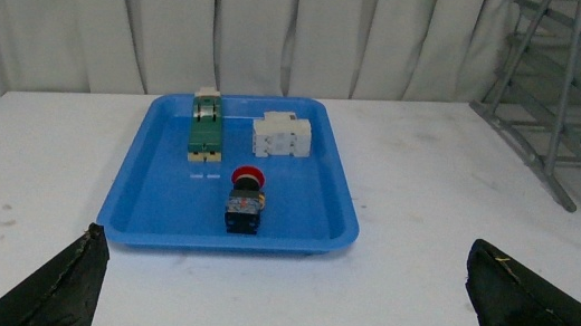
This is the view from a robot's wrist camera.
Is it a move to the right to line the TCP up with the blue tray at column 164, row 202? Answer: no
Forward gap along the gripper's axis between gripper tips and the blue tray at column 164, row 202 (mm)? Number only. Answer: 344
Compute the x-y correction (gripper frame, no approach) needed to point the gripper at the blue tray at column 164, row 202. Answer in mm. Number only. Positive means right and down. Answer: [-97, 257]
